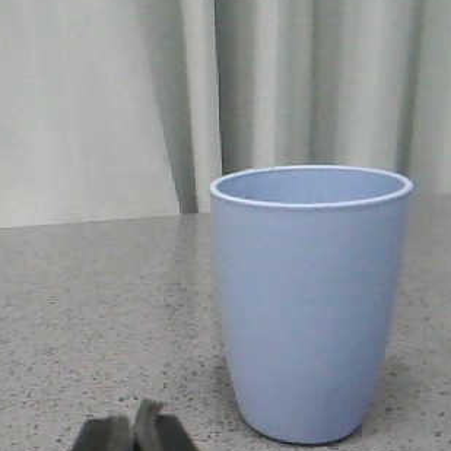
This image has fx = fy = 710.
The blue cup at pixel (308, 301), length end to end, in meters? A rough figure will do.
0.12 m.
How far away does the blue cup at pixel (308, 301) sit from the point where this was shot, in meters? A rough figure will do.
0.27 m.
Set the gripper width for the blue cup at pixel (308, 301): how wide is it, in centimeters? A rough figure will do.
7 cm.
